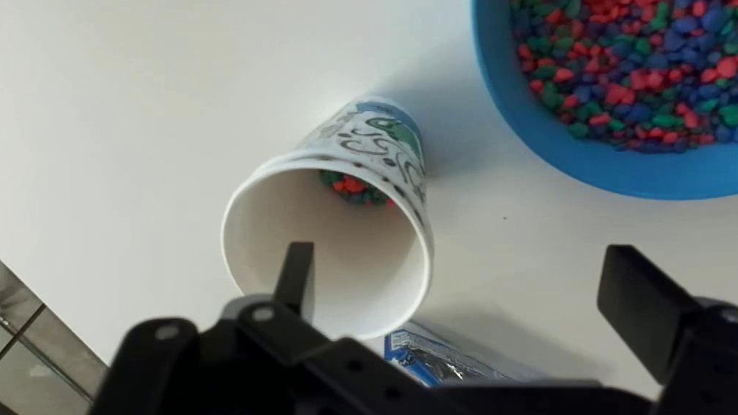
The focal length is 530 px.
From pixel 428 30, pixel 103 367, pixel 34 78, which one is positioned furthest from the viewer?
pixel 103 367

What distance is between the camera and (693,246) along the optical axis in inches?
12.46

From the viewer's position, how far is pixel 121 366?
0.095 metres

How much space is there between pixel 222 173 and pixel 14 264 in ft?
0.731

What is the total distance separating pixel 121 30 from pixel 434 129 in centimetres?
19.6

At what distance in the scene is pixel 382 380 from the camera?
0.087 meters

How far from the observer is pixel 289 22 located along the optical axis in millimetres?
294

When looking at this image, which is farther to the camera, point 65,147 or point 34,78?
point 65,147

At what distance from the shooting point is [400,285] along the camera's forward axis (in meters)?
0.241

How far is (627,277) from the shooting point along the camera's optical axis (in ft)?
0.480

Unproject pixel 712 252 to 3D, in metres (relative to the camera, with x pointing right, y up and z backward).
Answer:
(0.200, -0.026, -0.316)

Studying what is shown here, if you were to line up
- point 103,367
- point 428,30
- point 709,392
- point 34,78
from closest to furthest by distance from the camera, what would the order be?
point 709,392 → point 428,30 → point 34,78 → point 103,367

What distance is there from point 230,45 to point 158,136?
0.278 feet

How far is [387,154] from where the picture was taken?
0.745ft

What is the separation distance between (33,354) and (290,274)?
6.599 feet

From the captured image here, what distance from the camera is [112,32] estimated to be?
12.45 inches

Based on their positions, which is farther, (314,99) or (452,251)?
(452,251)

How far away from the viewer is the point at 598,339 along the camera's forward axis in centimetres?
36.3

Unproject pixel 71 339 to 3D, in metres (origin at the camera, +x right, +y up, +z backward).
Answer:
(-0.958, -0.424, -1.692)

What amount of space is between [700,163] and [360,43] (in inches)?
6.94

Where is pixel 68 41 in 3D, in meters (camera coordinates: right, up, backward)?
(-0.186, 0.103, -0.325)

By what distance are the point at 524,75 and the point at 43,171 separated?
336 millimetres
